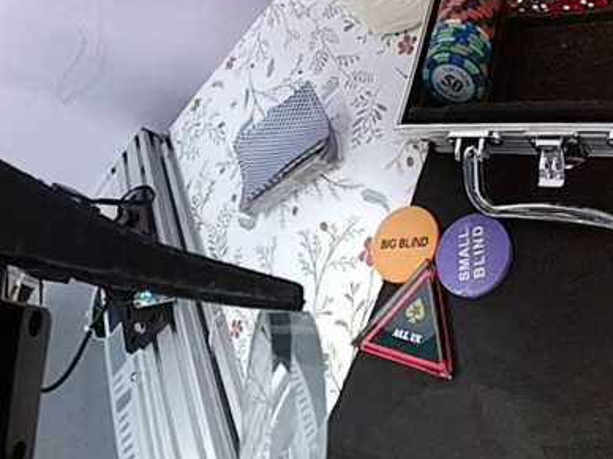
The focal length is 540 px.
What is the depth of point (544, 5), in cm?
26.9
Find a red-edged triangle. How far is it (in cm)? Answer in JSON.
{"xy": [406, 335], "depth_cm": 28.8}
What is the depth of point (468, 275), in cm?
27.3
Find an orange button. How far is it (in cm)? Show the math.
Pixel: (406, 237)
Edge pixels: (376, 268), (432, 216)
Size in the image = √((432 − 376)² + (268 − 216)²) = 76 px
Real size ≈ 4.6 cm
Distance = focal length × real size / size in the image = 540 × 4.6 / 76 = 32.7 cm
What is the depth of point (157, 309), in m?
0.494
